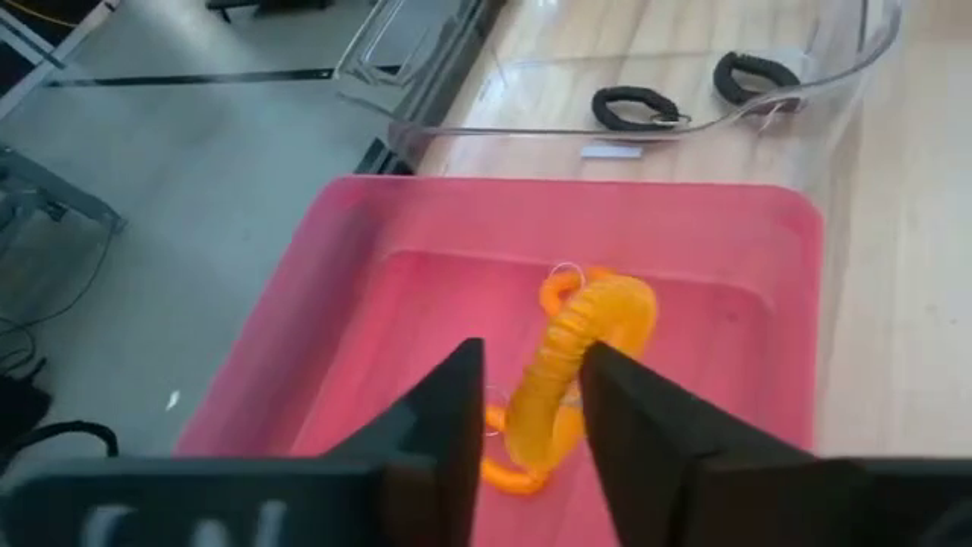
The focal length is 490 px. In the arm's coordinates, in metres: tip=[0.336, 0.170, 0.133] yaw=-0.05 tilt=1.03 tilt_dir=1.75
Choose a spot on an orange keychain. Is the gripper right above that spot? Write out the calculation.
Orange keychain: pixel (565, 365)
Going straight down, the gripper lands at: (543, 375)
Offset right in the picture ≈ 0.006 m
Offset up in the picture ≈ 0.000 m
Picture right, in the arm's axes = (cos(yaw), sin(yaw)) = (cos(-0.05), sin(-0.05)) = (0.999, -0.050)
Picture up, in the arm's axes = (-sin(yaw), cos(yaw)) = (0.050, 0.999)
Move = offset right * picture right + offset up * picture up = 0.006 * (0.999, -0.050) + 0.000 * (0.050, 0.999) = (0.006, 0.000) m
New position = tip + move = (0.336, 0.170) + (0.006, 0.000) = (0.342, 0.170) m
Distance to move = sqrt(0.006^2 + 0.000^2) = 0.006 m
Lined up (within 0.02 m)? 0.006 < 0.02, so yes
